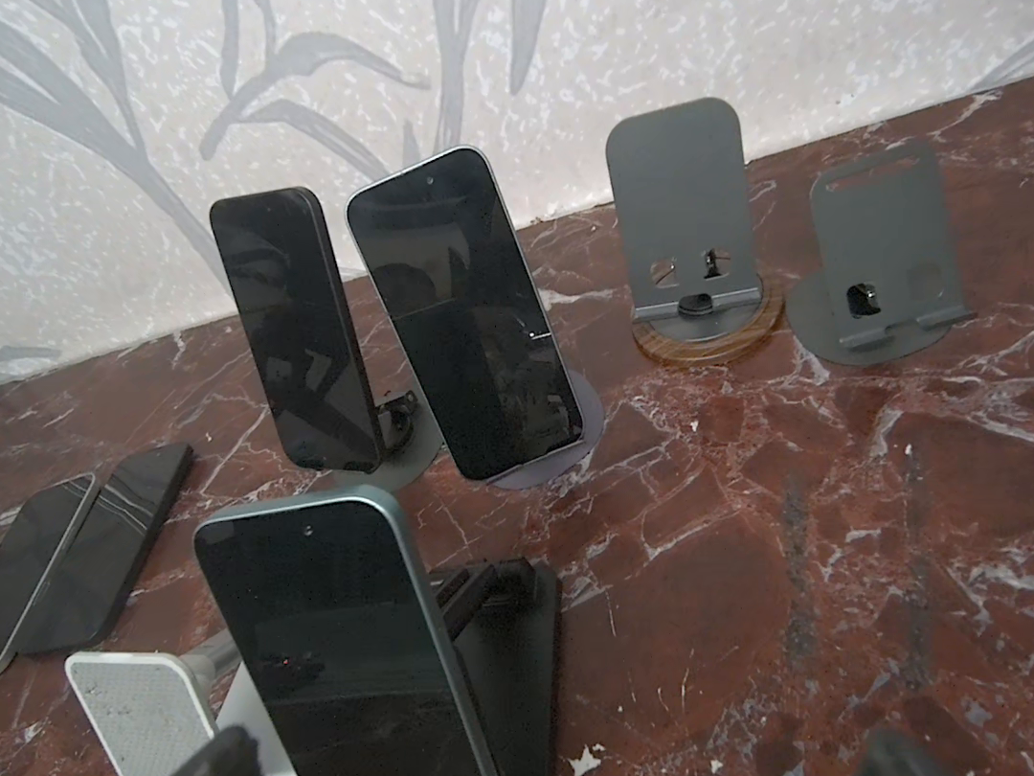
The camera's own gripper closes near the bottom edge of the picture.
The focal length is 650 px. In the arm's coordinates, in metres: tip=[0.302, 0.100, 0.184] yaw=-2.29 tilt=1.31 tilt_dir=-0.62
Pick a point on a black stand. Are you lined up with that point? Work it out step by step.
Black stand: at (520, 636)
Where the gripper would land if it went straight down: below the image
Offset right in the image ≈ -0.073 m
Offset up in the image ≈ 0.112 m
Image right, in the arm's axes = (cos(yaw), sin(yaw)) = (cos(-2.29), sin(-2.29)) = (-0.659, -0.752)
Image up, in the arm's axes = (-sin(yaw), cos(yaw)) = (0.752, -0.659)
Move = offset right × image right + offset up × image up = -0.073 × (-0.659, -0.752) + 0.112 × (0.752, -0.659) = (0.132, -0.019) m
Target = tip + move = (0.302, 0.100) + (0.132, -0.019) = (0.434, 0.081) m
Length of the move = √(0.132² + (-0.019)²) = 0.133 m
Lined up (within 0.02 m)? 0.133 ≥ 0.02, so no
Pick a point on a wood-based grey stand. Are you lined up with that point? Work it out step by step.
Wood-based grey stand: at (681, 208)
Where the gripper would land if it went straight down: below the image
Offset right in the image ≈ 0.045 m
Offset up in the image ≈ 0.277 m
Image right, in the arm's axes = (cos(yaw), sin(yaw)) = (cos(-2.29), sin(-2.29)) = (-0.659, -0.752)
Image up, in the arm's axes = (-sin(yaw), cos(yaw)) = (0.752, -0.659)
Move = offset right × image right + offset up × image up = 0.045 × (-0.659, -0.752) + 0.277 × (0.752, -0.659) = (0.179, -0.216) m
Target = tip + move = (0.302, 0.100) + (0.179, -0.216) = (0.481, -0.116) m
Length of the move = √(0.179² + (-0.216)²) = 0.281 m
Lined up (within 0.02 m)? 0.281 ≥ 0.02, so no
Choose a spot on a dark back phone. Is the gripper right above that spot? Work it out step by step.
Dark back phone: at (293, 337)
Where the gripper would land if it went straight down: below the image
Offset right in the image ≈ -0.169 m
Offset up in the image ≈ 0.242 m
Image right, in the arm's axes = (cos(yaw), sin(yaw)) = (cos(-2.29), sin(-2.29)) = (-0.659, -0.752)
Image up, in the arm's axes = (-sin(yaw), cos(yaw)) = (0.752, -0.659)
Move = offset right × image right + offset up × image up = -0.169 × (-0.659, -0.752) + 0.242 × (0.752, -0.659) = (0.293, -0.032) m
Target = tip + move = (0.302, 0.100) + (0.293, -0.032) = (0.595, 0.068) m
Length of the move = √(0.293² + (-0.032)²) = 0.295 m
Lined up (within 0.02 m)? 0.295 ≥ 0.02, so no
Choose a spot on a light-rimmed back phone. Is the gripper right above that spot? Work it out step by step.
Light-rimmed back phone: at (460, 318)
Where the gripper would land if it went straight down: below the image
Offset right in the image ≈ -0.069 m
Offset up in the image ≈ 0.217 m
Image right, in the arm's axes = (cos(yaw), sin(yaw)) = (cos(-2.29), sin(-2.29)) = (-0.659, -0.752)
Image up, in the arm's axes = (-sin(yaw), cos(yaw)) = (0.752, -0.659)
Move = offset right × image right + offset up × image up = -0.069 × (-0.659, -0.752) + 0.217 × (0.752, -0.659) = (0.209, -0.091) m
Target = tip + move = (0.302, 0.100) + (0.209, -0.091) = (0.511, 0.009) m
Length of the move = √(0.209² + (-0.091)²) = 0.228 m
Lined up (within 0.02 m)? 0.228 ≥ 0.02, so no
